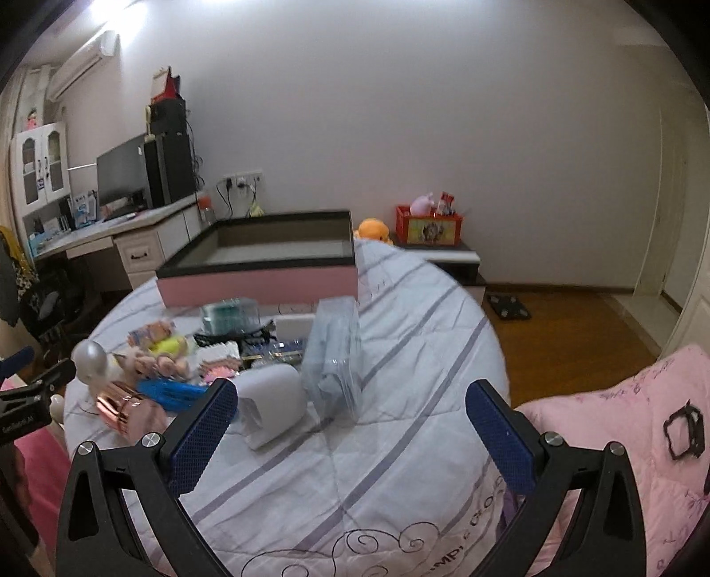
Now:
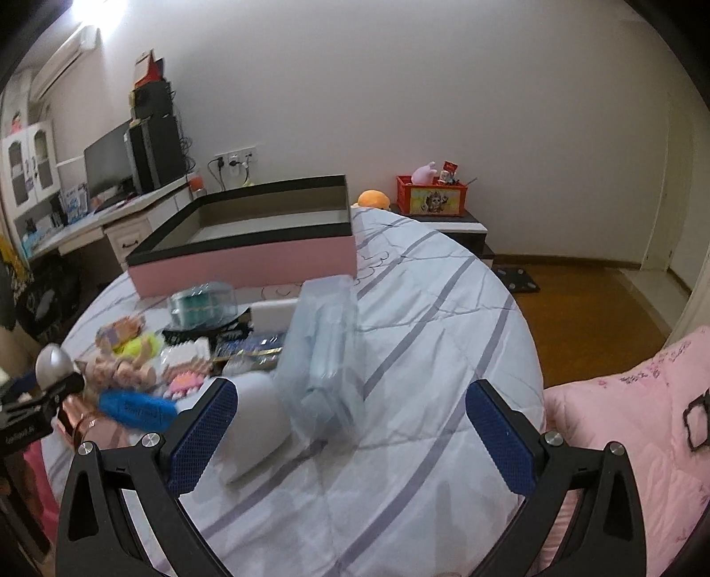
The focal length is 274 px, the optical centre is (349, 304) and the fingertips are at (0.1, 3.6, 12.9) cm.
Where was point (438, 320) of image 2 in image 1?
[421, 335]
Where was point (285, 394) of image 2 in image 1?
[306, 379]
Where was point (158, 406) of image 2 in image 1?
[196, 392]
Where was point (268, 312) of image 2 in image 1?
[288, 324]
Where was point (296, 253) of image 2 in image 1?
[306, 278]
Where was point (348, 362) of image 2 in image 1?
[351, 361]
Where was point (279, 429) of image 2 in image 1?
[299, 408]
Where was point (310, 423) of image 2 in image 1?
[321, 405]
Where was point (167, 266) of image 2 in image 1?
[193, 282]
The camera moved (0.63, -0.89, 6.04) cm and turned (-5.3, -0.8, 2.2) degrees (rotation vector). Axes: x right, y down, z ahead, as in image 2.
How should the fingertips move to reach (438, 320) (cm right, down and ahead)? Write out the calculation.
In image 1: (421, 335)
Lens distortion: small
With the camera's turn undone = (421, 335) rotated by (5.3, 0.8, -2.2) degrees = (425, 307)
Parallax in x = 425 - 438 = -13 px
Pixels from centre = 425 - 349 = 76 px
Depth = (focal length * move right - pixels from centre * move ahead) / parallax = (274 * 0.63 - 76 * 6.04) / (-13) = (172.62 - 459.04) / (-13) = -286.42 / (-13) = 22.0 cm
Right of the camera ≈ 7.4 cm
Down from the camera ≈ 1.3 cm
From the fingertips = (right, down, depth) - fingertips = (7.4, 1.3, 22.0) - (0.1, 3.6, 12.9) = (7.3, -2.3, 9.1) cm
Would the fingertips close on that exact spot? no
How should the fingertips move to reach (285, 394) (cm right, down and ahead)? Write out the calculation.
In image 1: (306, 379)
Lens distortion: small
With the camera's turn undone = (306, 379) rotated by (5.3, 0.8, -2.2) degrees = (313, 354)
Parallax in y = 354 - 394 = -40 px
Pixels from centre = 354 - 304 = 50 px
Depth = (focal length * move down - pixels from centre * move ahead) / parallax = (274 * (-0.89) - 50 * 6.04) / (-40) = (-243.86 - 302) / (-40) = -545.86 / (-40) = 13.6 cm
Right of the camera ≈ -3.4 cm
Down from the camera ≈ 4.8 cm
From the fingertips = (right, down, depth) - fingertips = (-3.4, 4.8, 13.6) - (0.1, 3.6, 12.9) = (-3.5, 1.2, 0.7) cm
Would the fingertips close on that exact spot? maybe
